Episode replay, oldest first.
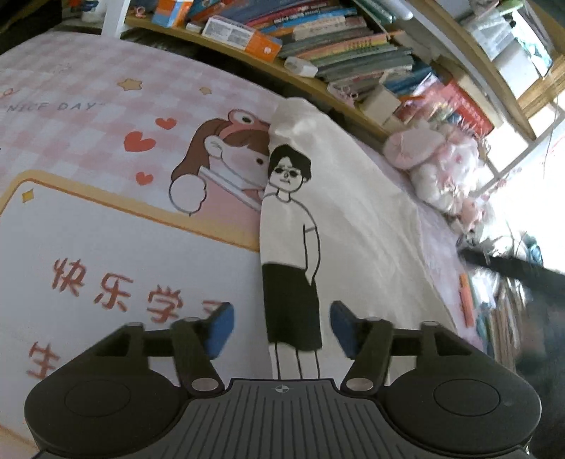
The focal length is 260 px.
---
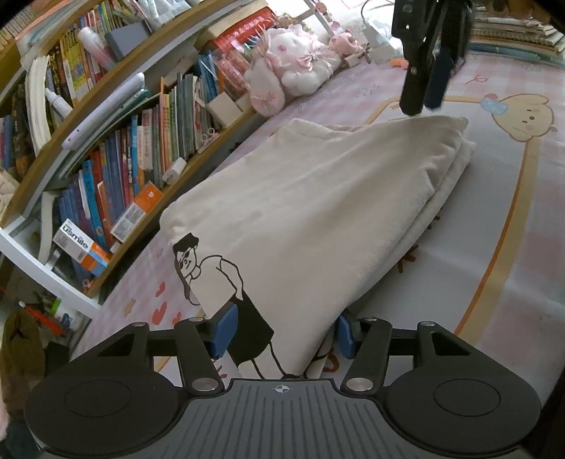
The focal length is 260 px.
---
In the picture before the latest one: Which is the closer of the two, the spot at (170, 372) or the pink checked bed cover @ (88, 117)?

The spot at (170, 372).

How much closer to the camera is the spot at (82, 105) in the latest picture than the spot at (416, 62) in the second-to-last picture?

78 millimetres.

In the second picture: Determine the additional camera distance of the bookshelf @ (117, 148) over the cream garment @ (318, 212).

297 millimetres.

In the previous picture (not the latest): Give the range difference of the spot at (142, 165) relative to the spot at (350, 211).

-80 millimetres.

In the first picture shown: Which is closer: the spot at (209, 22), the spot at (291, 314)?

The spot at (291, 314).

